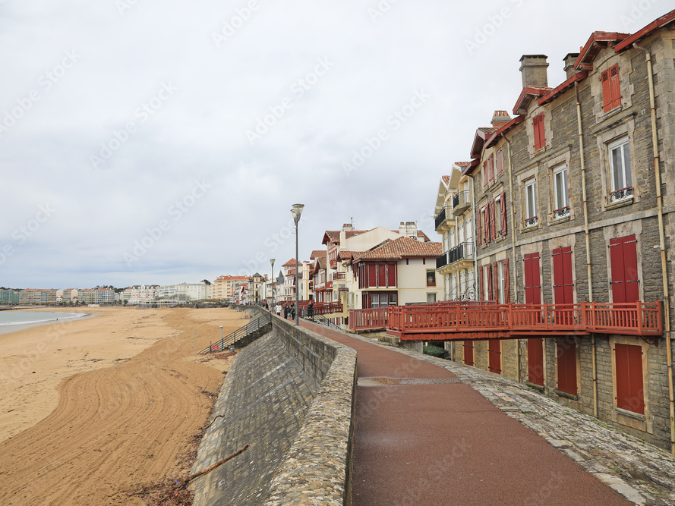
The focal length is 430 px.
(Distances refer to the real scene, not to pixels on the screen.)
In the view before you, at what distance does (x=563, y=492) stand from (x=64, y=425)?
57.2 feet

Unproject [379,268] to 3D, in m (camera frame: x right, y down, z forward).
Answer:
(3.57, 1.37, 37.13)

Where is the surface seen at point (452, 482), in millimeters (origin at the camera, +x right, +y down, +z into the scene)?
(1357, 2707, 5118)

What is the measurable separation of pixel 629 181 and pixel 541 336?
5101mm

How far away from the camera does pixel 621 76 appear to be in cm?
1235

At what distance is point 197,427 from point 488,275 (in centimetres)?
1482

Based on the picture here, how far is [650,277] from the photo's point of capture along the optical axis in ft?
37.7

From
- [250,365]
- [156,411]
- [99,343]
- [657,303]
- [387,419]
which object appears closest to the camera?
[387,419]

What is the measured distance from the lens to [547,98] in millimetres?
15260

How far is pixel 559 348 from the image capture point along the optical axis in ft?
49.3

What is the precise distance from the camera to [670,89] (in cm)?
1102

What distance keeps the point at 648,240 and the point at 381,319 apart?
13857mm

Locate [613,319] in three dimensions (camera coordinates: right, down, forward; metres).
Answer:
(7.66, 1.84, 12.15)

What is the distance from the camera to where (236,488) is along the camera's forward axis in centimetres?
924

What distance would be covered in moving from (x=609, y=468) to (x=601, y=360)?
838cm

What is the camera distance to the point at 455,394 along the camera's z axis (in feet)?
30.3

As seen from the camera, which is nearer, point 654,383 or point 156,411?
point 654,383

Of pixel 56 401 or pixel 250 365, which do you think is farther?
pixel 250 365

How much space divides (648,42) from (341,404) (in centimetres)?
1236

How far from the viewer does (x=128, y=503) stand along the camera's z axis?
10373 mm

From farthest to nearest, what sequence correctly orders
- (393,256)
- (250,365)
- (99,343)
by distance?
(99,343), (393,256), (250,365)

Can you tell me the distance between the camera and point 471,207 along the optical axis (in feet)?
80.7

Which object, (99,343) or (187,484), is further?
(99,343)
